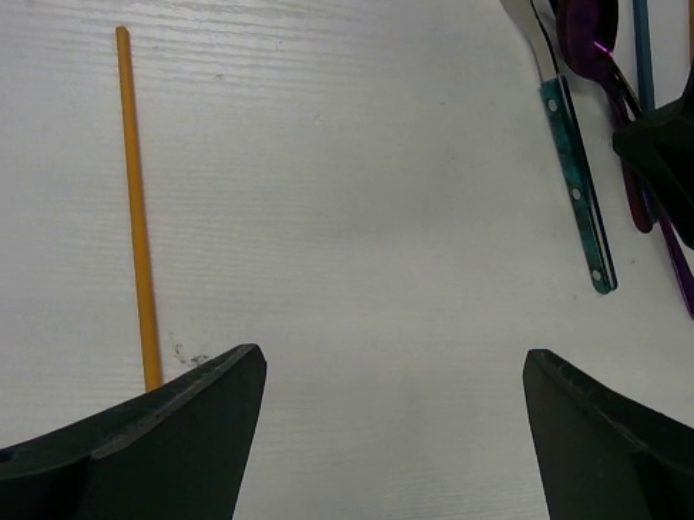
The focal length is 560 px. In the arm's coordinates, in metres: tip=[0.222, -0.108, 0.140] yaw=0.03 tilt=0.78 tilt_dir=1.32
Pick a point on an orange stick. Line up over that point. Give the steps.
Orange stick: at (124, 54)
Where the gripper would land: (334, 294)
Gap right in the image ≈ -0.088 m
Gap up in the image ≈ 0.105 m
Image right, in the arm's axes = (cos(yaw), sin(yaw)) = (cos(0.03), sin(0.03)) = (1.000, 0.030)
Image up, in the arm's axes = (-sin(yaw), cos(yaw)) = (-0.030, 1.000)
Move = gap right · image right + gap up · image up = -0.088 · (1.000, 0.030) + 0.105 · (-0.030, 1.000) = (-0.091, 0.102) m
Target = tip + move = (0.222, -0.108) + (-0.091, 0.102) = (0.131, -0.006) m
Length of the move = √((-0.091)² + 0.102²) = 0.137 m
Lined up to begin with (within 0.02 m)? 0.137 ≥ 0.02, so no
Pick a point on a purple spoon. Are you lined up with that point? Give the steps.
Purple spoon: at (586, 9)
Where the gripper would land: (334, 294)
Gap right in the image ≈ 0.111 m
Gap up in the image ≈ 0.132 m
Image right, in the arm's axes = (cos(yaw), sin(yaw)) = (cos(0.03), sin(0.03)) = (1.000, 0.030)
Image up, in the arm's axes = (-sin(yaw), cos(yaw)) = (-0.030, 1.000)
Move = gap right · image right + gap up · image up = 0.111 · (1.000, 0.030) + 0.132 · (-0.030, 1.000) = (0.107, 0.135) m
Target = tip + move = (0.222, -0.108) + (0.107, 0.135) = (0.329, 0.027) m
Length of the move = √(0.107² + 0.135²) = 0.172 m
Lined up (within 0.02 m)? 0.172 ≥ 0.02, so no
